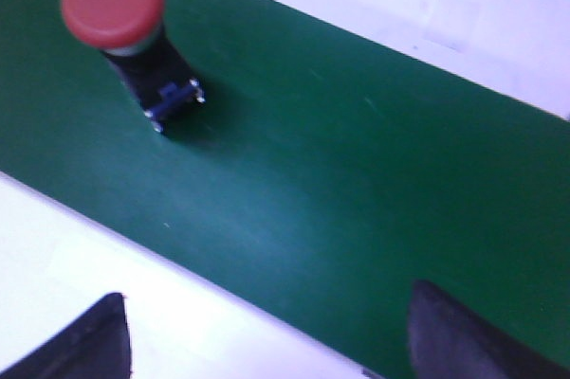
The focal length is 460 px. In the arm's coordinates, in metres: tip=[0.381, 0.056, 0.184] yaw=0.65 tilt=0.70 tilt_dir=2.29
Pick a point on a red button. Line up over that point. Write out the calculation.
Red button: pixel (109, 12)
Where the gripper would land: (289, 344)
Error right in the image ≈ -0.055 m
Error up in the image ≈ 0.111 m
Image right, in the arm's axes = (cos(yaw), sin(yaw)) = (cos(0.65), sin(0.65)) = (0.796, 0.605)
Image up, in the arm's axes = (-sin(yaw), cos(yaw)) = (-0.605, 0.796)
Move = error right × image right + error up × image up = -0.055 × (0.796, 0.605) + 0.111 × (-0.605, 0.796) = (-0.111, 0.055) m
Goal = tip + move = (0.381, 0.056) + (-0.111, 0.055) = (0.270, 0.111) m
Length of the move = √((-0.111)² + 0.055²) = 0.124 m
Lined up already (within 0.02 m)? 0.124 ≥ 0.02, so no
